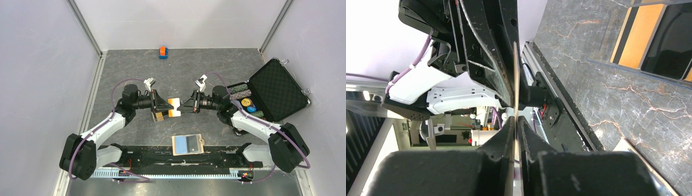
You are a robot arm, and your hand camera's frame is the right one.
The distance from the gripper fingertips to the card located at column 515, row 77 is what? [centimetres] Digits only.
3.5
